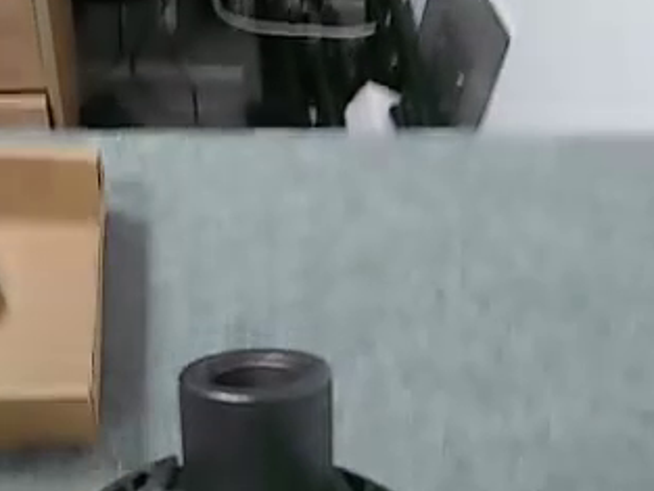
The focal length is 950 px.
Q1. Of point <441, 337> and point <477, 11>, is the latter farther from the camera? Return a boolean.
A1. true

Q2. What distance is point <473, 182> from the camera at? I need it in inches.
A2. 20.4 inches

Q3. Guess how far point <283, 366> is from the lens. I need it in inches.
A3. 4.7 inches

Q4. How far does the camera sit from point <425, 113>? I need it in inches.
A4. 49.8 inches

